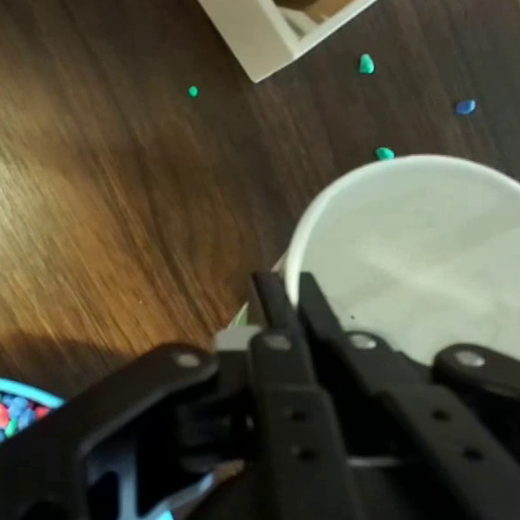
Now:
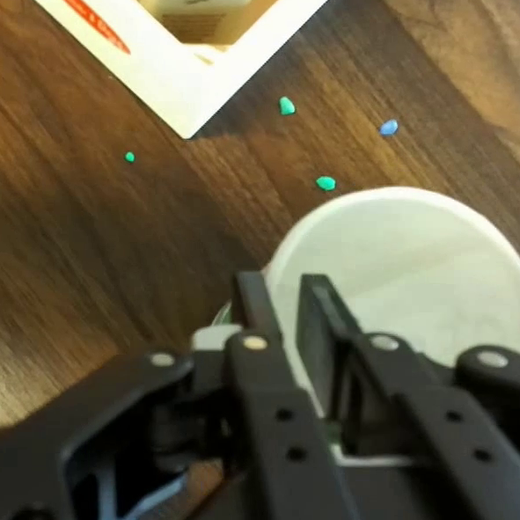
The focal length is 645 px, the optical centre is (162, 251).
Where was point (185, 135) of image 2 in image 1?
[254, 78]
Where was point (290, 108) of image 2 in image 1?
[369, 67]
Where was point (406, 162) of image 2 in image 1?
[472, 147]
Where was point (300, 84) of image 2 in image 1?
[387, 41]
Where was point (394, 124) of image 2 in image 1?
[472, 104]
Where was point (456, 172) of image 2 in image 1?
[518, 166]
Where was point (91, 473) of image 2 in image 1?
on the gripper
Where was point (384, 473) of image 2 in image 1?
on the gripper
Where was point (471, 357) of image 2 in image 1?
on the gripper
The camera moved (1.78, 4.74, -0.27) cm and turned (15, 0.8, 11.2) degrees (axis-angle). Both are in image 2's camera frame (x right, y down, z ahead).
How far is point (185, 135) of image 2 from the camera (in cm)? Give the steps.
Same point in image 1: (254, 78)
Lens distortion: small
Without the rotation = (254, 78) rotated by (-15, -0.8, -11.2) degrees = (224, 237)
Parallax in y = 237 - 135 = 102 px
Pixels from centre = 237 - 251 = -14 px
Depth = (focal length × move down - pixels from centre × move ahead) / parallax = (645 × 4.74 - (-14) × (-0.27)) / 102 = (3057.3 - 3.78) / 102 = 3053.52 / 102 = 29.9 cm
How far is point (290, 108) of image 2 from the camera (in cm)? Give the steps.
Same point in image 1: (369, 67)
Lens distortion: small
Without the rotation = (369, 67) rotated by (-15, -0.8, -11.2) degrees = (328, 206)
Parallax in y = 206 - 108 = 98 px
Pixels from centre = 206 - 251 = -45 px
Depth = (focal length × move down - pixels from centre × move ahead) / parallax = (645 × 4.74 - (-45) × (-0.27)) / 98 = (3057.3 - 12.15) / 98 = 3045.15 / 98 = 31.1 cm
